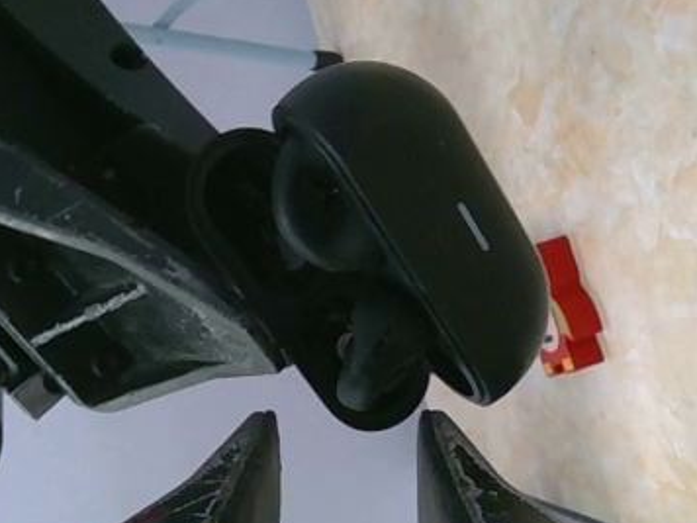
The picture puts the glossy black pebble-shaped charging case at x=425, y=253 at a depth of 0.14 m.
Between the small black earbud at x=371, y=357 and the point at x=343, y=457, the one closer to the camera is the small black earbud at x=371, y=357.
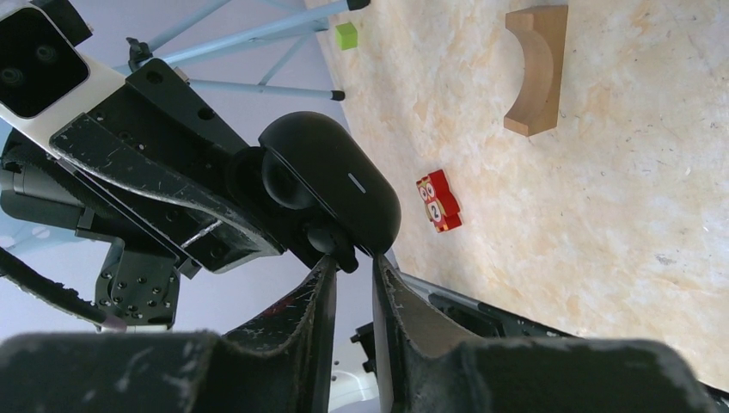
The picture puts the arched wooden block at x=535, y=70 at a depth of 0.24 m.
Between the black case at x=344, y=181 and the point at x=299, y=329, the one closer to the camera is the point at x=299, y=329.
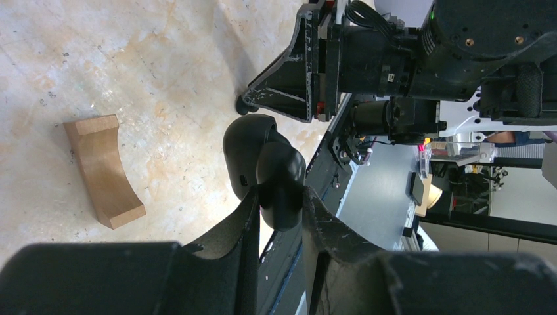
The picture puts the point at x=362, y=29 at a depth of 0.23 m.
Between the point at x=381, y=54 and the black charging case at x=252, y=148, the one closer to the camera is the black charging case at x=252, y=148.
